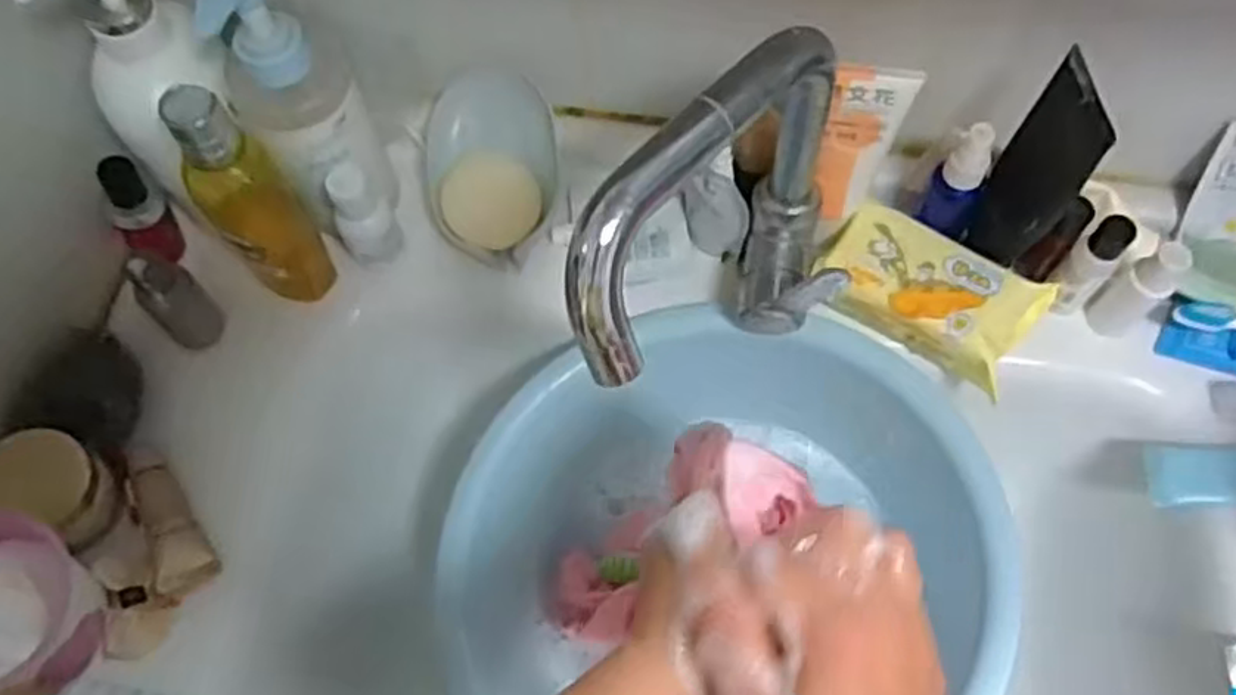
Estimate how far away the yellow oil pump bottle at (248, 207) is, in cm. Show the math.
Opposite edges: (162, 96), (324, 296)
True span ≈ 14.3 cm
Span in pixels = √((324 − 162)² + (296 − 96)²) = 257 px
Focal length ≈ 940 px
Depth = focal length × true span / span in pixels = 940 × 14.3 / 257 = 52.3 cm
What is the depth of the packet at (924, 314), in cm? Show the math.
Opposite edges: (837, 232), (1021, 342)
True span ≈ 12.9 cm
Span in pixels = √((1021 − 837)² + (342 − 232)²) = 214 px
Depth = focal length × true span / span in pixels = 940 × 12.9 / 214 = 56.7 cm
